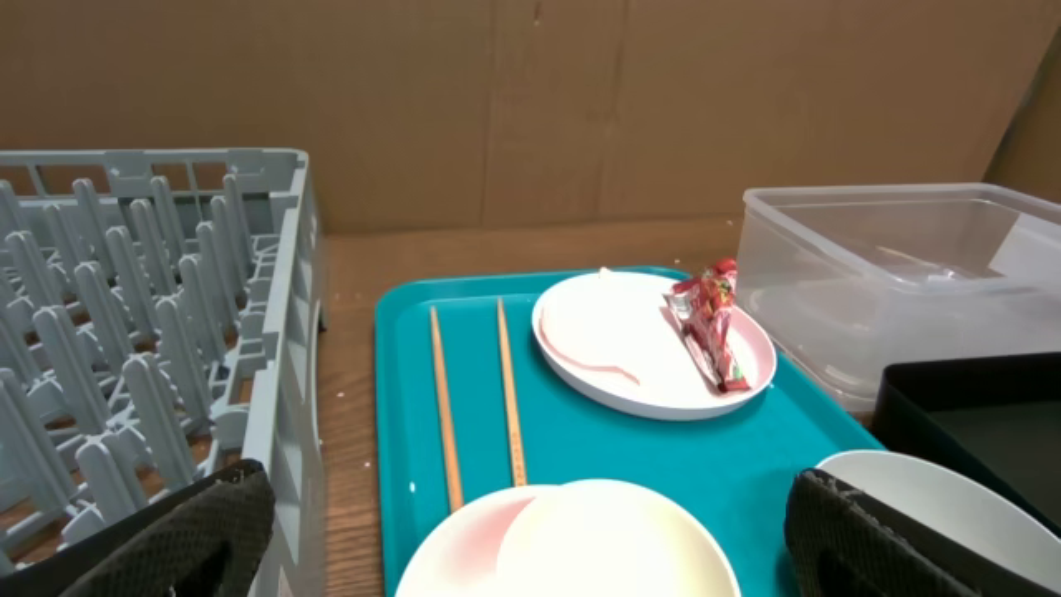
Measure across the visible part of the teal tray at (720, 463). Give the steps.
Actual span ≈ 30.9 cm
Edges: (378, 433), (868, 435)
Span in the image = √((868 − 378)² + (435 − 433)²) = 490 px
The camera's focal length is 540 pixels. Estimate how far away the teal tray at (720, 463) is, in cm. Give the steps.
Distance from the camera = focal length × actual span / span in the image = 540 × 30.9 / 490 = 34.1 cm
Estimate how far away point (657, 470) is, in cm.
32.2
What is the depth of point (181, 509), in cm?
7.3
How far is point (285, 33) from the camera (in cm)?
48.1
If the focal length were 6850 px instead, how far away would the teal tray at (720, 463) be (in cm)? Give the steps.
Distance from the camera = focal length × actual span / span in the image = 6850 × 30.9 / 490 = 432.0 cm
